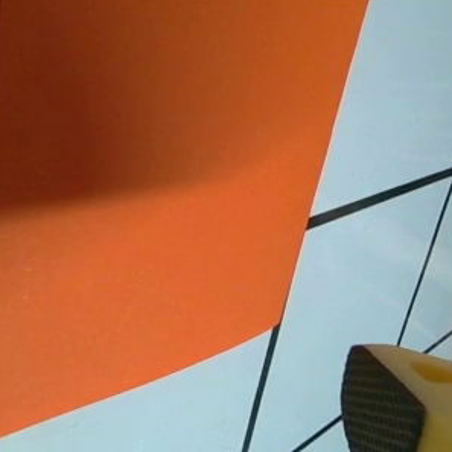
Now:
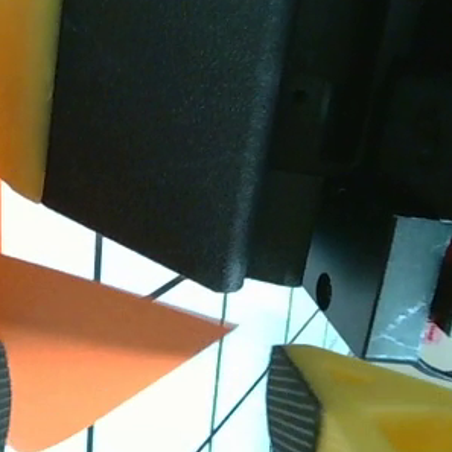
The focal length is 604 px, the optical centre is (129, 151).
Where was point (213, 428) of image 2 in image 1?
hidden
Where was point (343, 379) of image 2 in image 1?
on the gripper
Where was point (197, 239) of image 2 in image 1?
moved
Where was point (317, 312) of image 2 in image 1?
out of view
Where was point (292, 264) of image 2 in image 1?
moved
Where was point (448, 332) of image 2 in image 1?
moved
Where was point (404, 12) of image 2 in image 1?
out of view
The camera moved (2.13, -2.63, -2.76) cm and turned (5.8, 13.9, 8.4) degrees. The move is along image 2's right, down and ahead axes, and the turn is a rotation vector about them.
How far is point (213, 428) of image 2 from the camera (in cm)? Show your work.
Match in image 1: hidden, so can't triangulate
Estimated depth ≈ 29.5 cm
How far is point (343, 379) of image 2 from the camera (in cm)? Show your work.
Match in image 1: it moves with the camera, so can't triangulate
Estimated depth ≈ 7.7 cm
